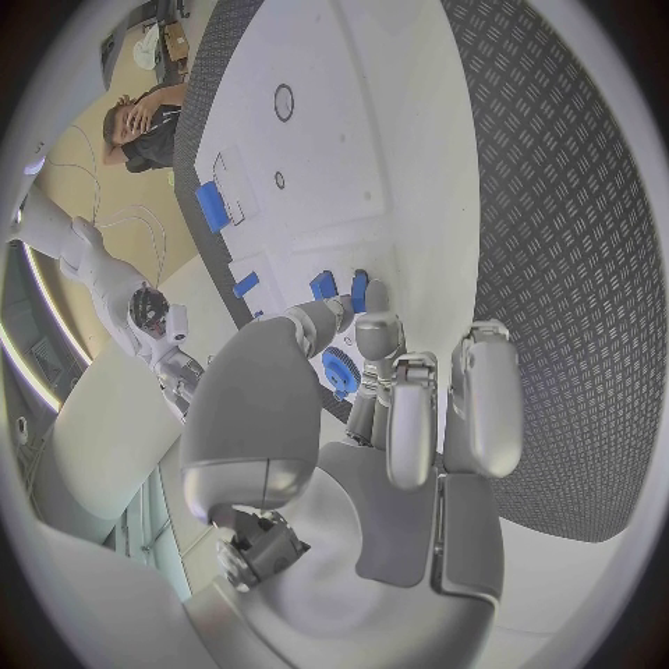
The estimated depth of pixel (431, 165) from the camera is 7 cm.
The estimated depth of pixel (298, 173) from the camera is 12 cm.
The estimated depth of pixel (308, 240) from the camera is 16 cm.
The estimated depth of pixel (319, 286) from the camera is 15 cm.
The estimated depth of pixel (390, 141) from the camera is 8 cm.
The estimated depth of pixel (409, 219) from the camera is 10 cm.
